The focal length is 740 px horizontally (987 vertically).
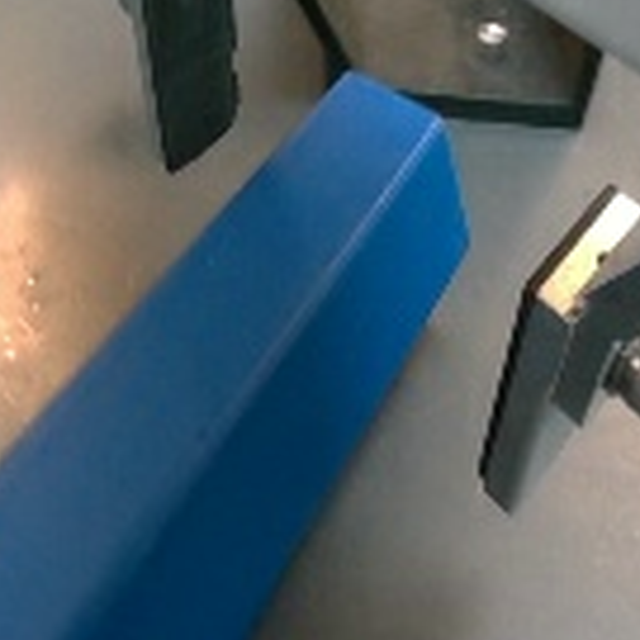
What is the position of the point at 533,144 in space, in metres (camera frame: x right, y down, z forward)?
(0.072, -0.044, 0.255)

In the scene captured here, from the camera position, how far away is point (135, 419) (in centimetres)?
12.0

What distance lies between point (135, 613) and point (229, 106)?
9.3 centimetres

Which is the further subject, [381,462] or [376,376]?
[381,462]

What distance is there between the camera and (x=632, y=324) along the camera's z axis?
0.097 m

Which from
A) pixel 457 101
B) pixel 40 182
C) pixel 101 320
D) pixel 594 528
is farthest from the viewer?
pixel 457 101

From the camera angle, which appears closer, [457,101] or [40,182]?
[40,182]

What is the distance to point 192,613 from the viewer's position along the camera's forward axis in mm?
116

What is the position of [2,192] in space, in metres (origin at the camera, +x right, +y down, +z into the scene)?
(-0.094, -0.028, 0.220)

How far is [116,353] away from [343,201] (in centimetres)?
5.4

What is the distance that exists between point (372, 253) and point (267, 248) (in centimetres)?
2.2

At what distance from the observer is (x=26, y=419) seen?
0.574 ft

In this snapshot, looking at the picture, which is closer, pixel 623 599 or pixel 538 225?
pixel 623 599

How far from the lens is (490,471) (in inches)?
5.05

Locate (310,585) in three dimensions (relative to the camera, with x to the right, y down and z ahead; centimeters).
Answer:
(-0.2, 4.3, 15.7)

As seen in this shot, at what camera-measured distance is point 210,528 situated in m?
0.119

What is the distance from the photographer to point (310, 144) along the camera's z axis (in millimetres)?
166

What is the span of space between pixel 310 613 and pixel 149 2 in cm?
9.7

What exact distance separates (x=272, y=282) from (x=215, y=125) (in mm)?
40

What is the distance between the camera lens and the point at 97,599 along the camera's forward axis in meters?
0.102

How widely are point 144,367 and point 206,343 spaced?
11 millimetres

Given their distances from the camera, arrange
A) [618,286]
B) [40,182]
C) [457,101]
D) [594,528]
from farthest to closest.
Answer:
[457,101] → [40,182] → [594,528] → [618,286]

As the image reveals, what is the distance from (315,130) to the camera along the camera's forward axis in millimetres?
169
